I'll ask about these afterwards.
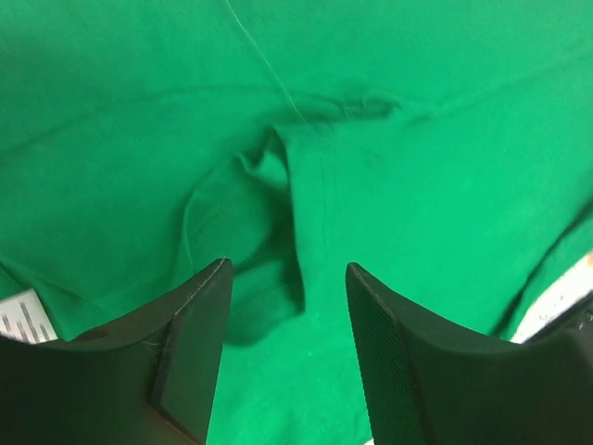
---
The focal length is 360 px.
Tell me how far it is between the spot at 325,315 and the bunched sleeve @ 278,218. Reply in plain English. Looks like 0.081 m.
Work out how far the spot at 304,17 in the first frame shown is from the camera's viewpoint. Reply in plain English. Depth: 0.155 m.
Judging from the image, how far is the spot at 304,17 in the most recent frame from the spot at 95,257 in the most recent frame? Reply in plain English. ~0.135 m
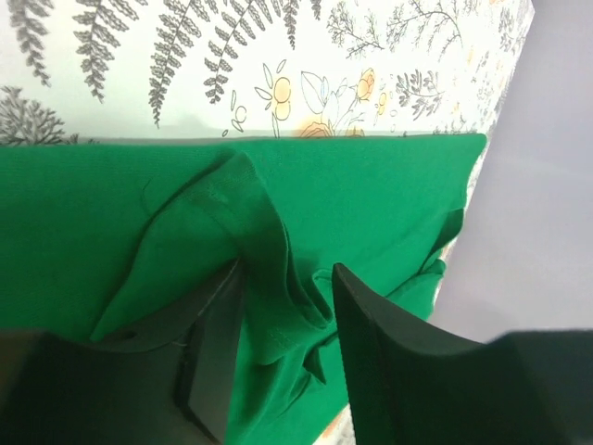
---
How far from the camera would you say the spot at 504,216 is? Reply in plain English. It's about 0.607 m away.
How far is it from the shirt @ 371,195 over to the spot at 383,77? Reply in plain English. I get 0.072 m.
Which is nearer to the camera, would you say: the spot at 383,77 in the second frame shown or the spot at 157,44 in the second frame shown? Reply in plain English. The spot at 157,44 in the second frame shown is closest.
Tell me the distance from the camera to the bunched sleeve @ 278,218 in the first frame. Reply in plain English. Around 0.189 m.
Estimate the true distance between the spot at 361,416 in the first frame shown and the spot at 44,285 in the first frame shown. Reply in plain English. Roughly 0.254 m.
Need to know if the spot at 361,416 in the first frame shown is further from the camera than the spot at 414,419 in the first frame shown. yep
